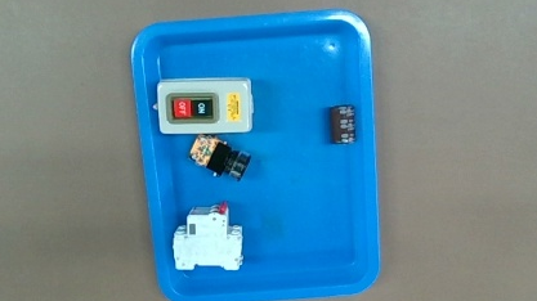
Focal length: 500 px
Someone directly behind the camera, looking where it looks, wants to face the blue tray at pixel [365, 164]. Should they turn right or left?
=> right
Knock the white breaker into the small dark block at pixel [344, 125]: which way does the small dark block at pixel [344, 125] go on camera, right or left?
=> right
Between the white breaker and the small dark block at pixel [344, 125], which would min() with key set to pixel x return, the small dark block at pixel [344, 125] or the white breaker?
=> the white breaker
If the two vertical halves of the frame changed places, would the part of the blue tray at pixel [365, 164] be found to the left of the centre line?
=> yes
